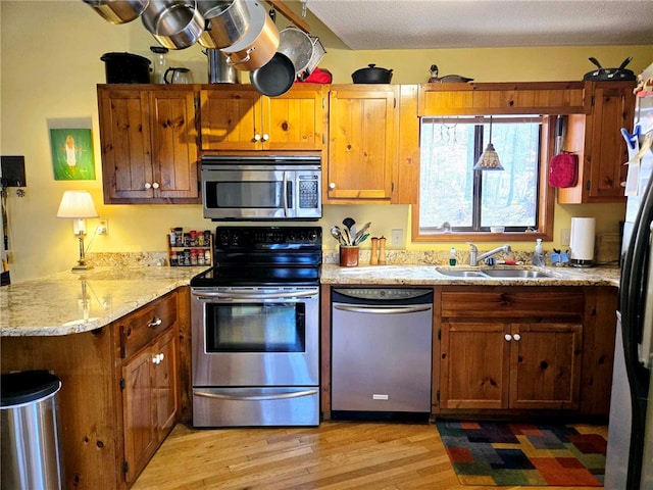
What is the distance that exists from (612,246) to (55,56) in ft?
14.0

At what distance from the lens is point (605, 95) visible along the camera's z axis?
269 cm

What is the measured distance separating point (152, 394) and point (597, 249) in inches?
122

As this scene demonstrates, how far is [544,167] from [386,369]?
1887 mm

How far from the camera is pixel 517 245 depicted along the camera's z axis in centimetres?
312

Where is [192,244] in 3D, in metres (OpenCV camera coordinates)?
(-0.96, 0.00, 3.03)

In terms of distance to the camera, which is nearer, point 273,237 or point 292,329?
point 292,329

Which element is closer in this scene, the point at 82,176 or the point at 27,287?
the point at 27,287

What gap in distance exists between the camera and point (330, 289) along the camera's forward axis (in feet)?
8.41

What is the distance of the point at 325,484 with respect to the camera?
2053 mm

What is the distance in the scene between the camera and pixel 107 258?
3.15 m

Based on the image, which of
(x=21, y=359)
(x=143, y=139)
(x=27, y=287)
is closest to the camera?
(x=21, y=359)

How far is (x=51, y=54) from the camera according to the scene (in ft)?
10.1

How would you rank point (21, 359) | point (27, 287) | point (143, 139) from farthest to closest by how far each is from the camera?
1. point (143, 139)
2. point (27, 287)
3. point (21, 359)

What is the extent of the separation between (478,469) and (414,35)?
2611 mm

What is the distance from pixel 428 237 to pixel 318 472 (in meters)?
1.75

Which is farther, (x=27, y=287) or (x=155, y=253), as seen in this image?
(x=155, y=253)

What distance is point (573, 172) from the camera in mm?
2832

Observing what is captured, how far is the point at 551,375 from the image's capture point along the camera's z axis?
255 centimetres

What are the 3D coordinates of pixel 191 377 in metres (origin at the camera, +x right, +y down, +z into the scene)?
(-0.82, 0.80, 2.55)

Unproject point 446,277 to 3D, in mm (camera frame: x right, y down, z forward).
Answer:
(726, 195, 2561)

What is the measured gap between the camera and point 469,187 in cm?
320

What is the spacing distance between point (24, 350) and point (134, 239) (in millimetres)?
1486
